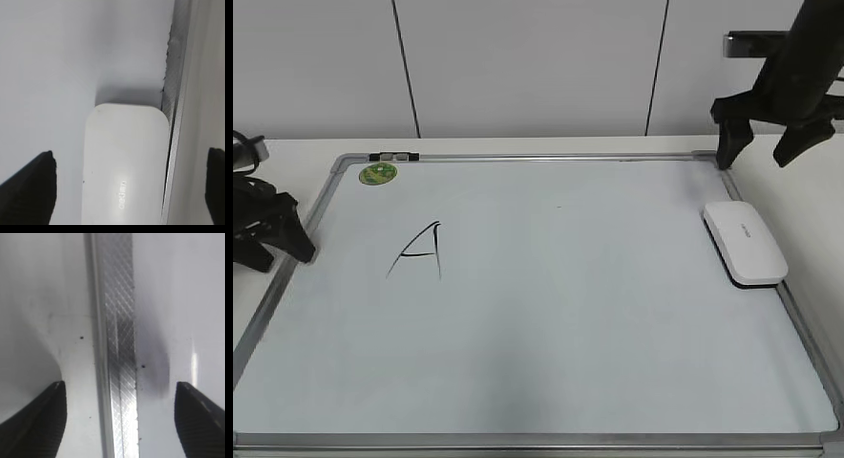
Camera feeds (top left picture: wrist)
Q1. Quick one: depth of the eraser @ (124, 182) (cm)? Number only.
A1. 24.4

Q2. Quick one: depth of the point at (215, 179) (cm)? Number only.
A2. 10.7

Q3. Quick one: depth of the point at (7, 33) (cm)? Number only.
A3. 23.5

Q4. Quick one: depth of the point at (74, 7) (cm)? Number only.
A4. 22.4

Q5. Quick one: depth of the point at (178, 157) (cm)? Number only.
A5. 24.5

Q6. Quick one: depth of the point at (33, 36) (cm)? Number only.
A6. 23.3

